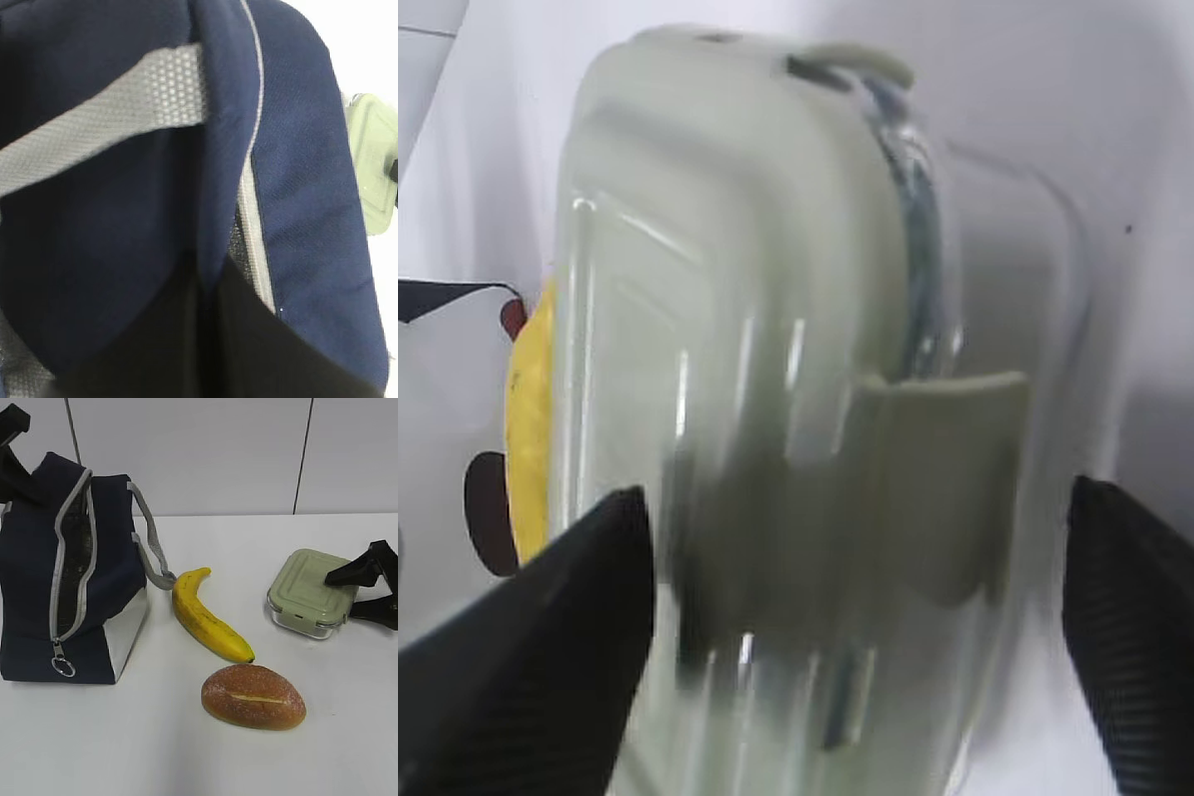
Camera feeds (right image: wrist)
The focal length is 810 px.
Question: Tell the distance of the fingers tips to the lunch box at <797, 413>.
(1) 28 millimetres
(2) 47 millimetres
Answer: (1) 28 millimetres

